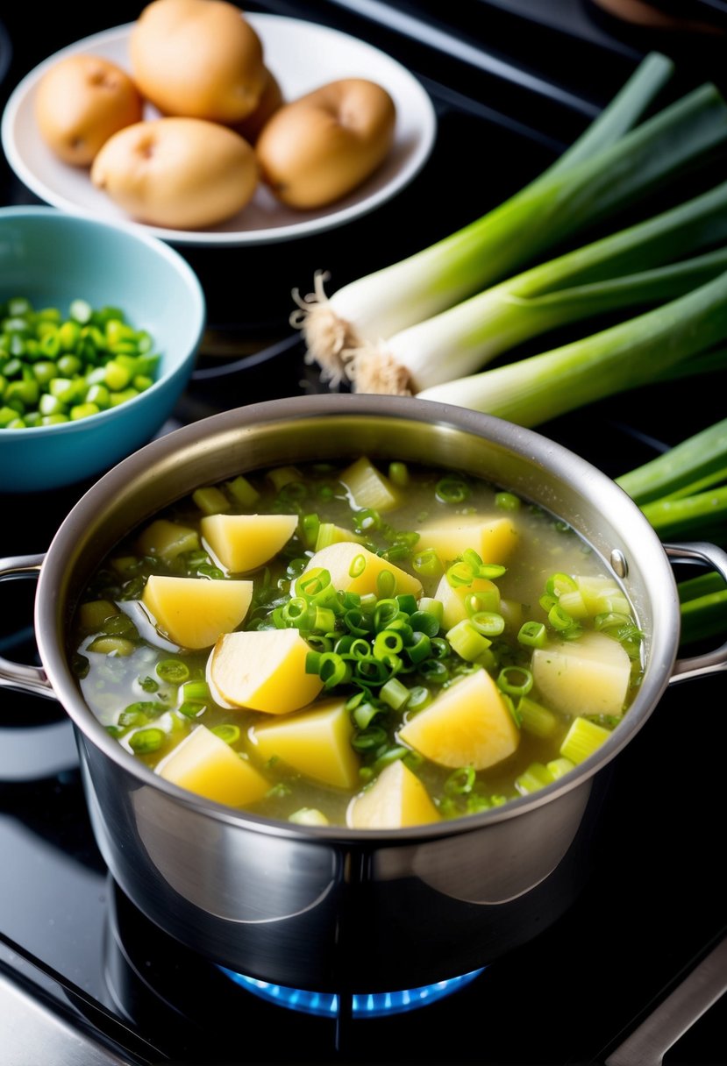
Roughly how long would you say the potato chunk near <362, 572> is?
1.7 inches
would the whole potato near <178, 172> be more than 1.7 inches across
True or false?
True
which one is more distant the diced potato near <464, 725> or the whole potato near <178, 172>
The whole potato
